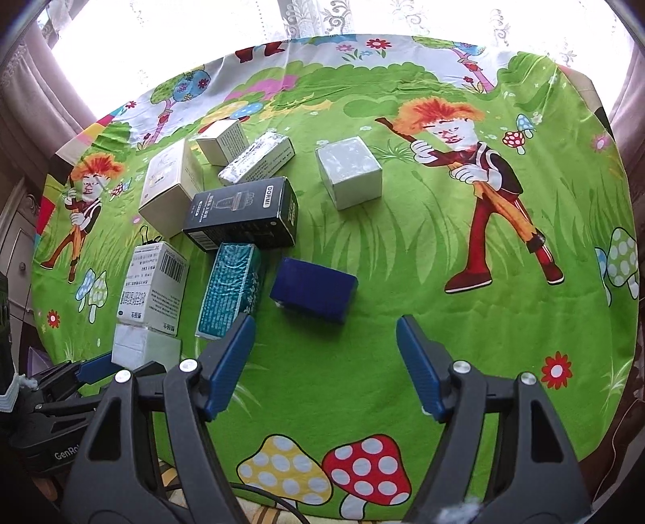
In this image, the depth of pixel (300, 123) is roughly 10.8 inches.
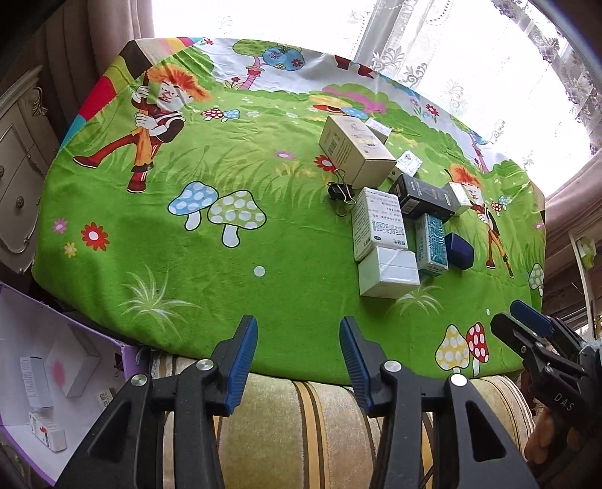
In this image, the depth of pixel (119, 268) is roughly 6.8 inches.
